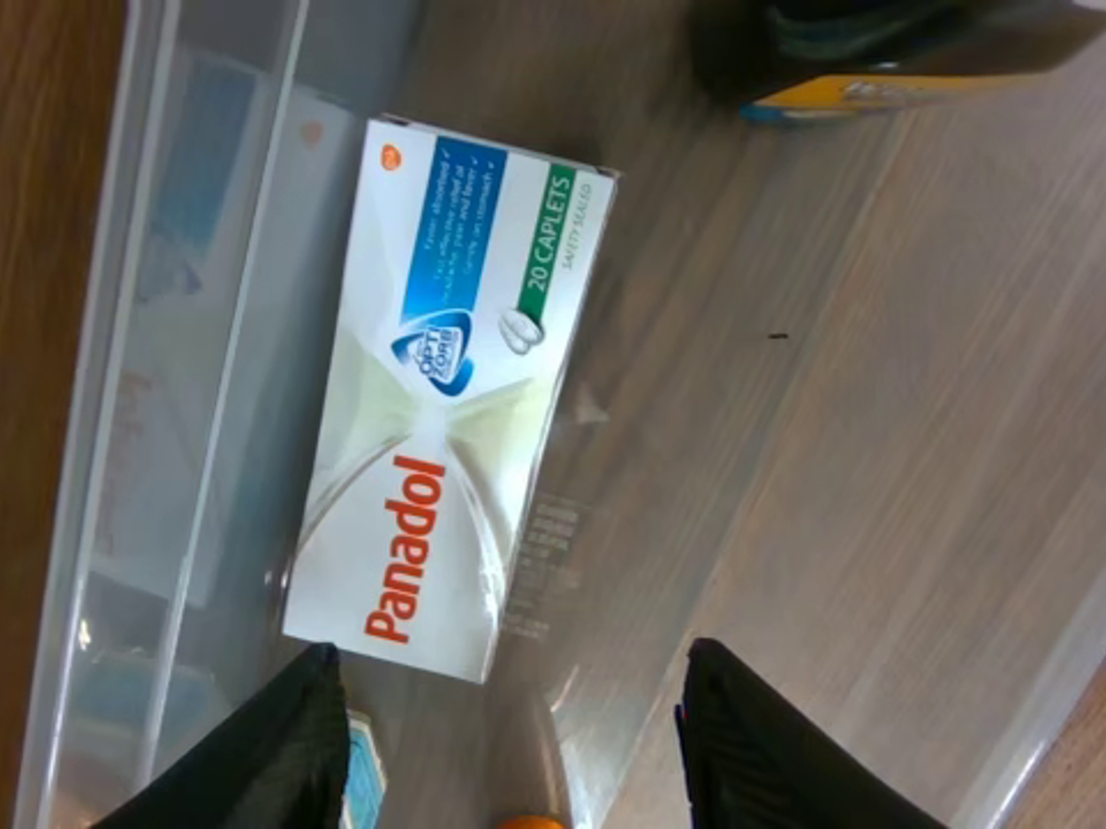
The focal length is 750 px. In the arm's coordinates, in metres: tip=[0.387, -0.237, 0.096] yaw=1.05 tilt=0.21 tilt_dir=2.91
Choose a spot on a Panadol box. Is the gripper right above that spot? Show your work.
Panadol box: at (480, 215)
Spot straight below the gripper: (536, 481)
Offset right in the image ≈ -0.012 m
Offset up in the image ≈ 0.058 m
Image right, in the arm's axes = (cos(yaw), sin(yaw)) = (cos(1.05), sin(1.05)) = (0.498, 0.867)
Image up, in the arm's axes = (-sin(yaw), cos(yaw)) = (-0.867, 0.498)
Move = offset right · image right + offset up · image up = -0.012 · (0.498, 0.867) + 0.058 · (-0.867, 0.498) = (-0.056, 0.018) m
Goal = tip + move = (0.387, -0.237) + (-0.056, 0.018) = (0.331, -0.219) m
Length of the move = √((-0.056)² + 0.018²) = 0.059 m
Lined up (within 0.02 m)? 0.059 ≥ 0.02, so no
